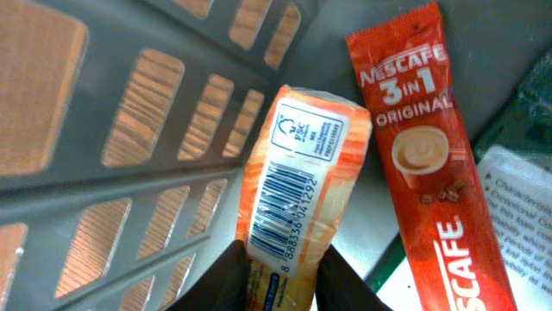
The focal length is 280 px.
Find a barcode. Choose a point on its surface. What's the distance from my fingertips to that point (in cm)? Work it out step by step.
Where the fingertips would meet: at (275, 255), depth ≈ 9.5 cm
Barcode: at (285, 185), depth ≈ 7.6 cm
Ahead = object depth − fingertip depth = 7.6 − 9.5 = -1.9 cm
Right of the fingertips ≈ 0.3 cm
Down from the fingertips ≈ -2.6 cm
Straight-line distance = √(ahead² + right² + down²) = √((-1.9)² + 0.3² + (-2.6)²) = 3.2 cm
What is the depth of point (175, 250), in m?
0.104
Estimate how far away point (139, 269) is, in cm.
8.8
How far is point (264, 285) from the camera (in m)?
0.081
